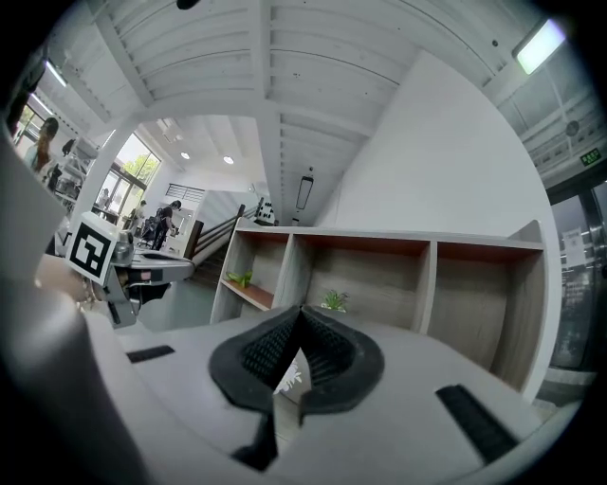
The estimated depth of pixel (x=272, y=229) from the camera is 42 cm.
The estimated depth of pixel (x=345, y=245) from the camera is 37 cm.
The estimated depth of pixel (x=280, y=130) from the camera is 158 cm.
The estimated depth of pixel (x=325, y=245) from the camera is 42 cm.
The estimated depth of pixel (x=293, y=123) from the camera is 151 cm.
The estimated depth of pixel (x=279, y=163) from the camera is 222 cm.
